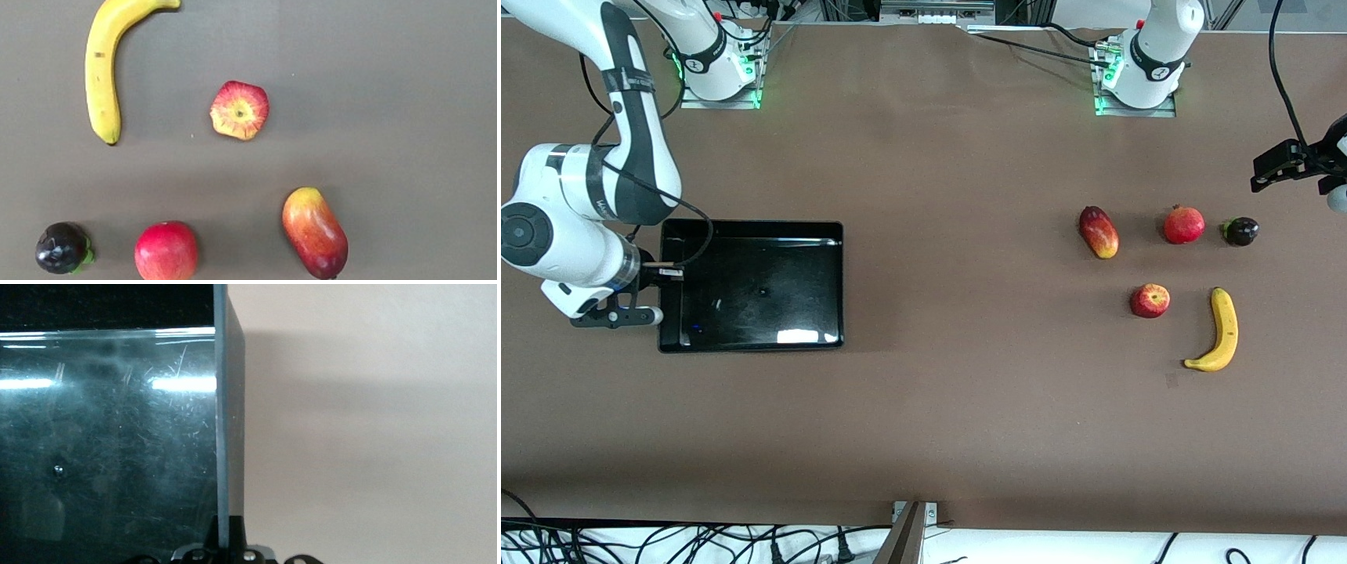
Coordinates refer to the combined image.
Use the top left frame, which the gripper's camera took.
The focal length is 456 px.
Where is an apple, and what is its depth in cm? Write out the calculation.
Pixel: (239, 109)
Endpoints: (212, 102), (267, 119)
Size in pixels = sqrt((267 - 212)^2 + (119 - 102)^2) = 58 px
Physical size: about 6.3 cm
Distance = focal length * physical size / size in pixels = 456 * 6.3 / 58 = 49.5 cm
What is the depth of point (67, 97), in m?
0.554
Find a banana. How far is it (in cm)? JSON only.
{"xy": [107, 59], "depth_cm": 51.3}
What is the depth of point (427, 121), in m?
0.564
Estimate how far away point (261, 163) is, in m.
0.574
